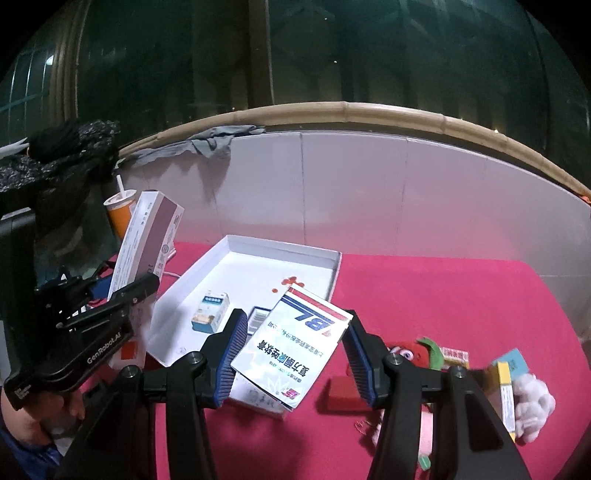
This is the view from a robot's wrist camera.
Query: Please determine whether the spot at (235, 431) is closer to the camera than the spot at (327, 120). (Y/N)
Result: Y
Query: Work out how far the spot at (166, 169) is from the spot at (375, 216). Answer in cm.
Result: 47.5 cm
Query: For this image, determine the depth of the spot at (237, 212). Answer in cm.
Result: 47.9 cm
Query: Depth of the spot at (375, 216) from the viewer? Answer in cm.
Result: 42.9 cm
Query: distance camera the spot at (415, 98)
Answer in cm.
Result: 43.6 cm
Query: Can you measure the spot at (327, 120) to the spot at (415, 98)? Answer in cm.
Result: 32.0 cm
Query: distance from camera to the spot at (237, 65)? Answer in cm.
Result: 43.2 cm
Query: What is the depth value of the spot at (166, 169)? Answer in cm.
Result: 44.5 cm
